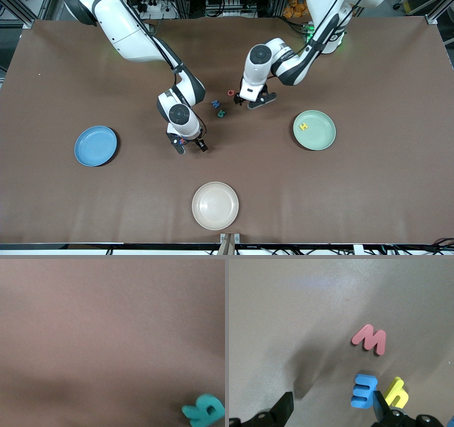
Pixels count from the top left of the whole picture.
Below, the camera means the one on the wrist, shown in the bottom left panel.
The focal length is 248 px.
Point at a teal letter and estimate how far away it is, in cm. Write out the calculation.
Pixel: (205, 412)
Edges: (189, 420), (220, 401)
Span in the image = √((220 − 189)² + (420 − 401)²) = 36 px
Physical span ≈ 3.4 cm
Distance from the camera = focal length × physical span / span in the image = 248 × 3.4 / 36 = 23.4 cm
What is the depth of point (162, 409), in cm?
23.7
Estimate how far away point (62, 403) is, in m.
0.233
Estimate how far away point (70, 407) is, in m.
0.234
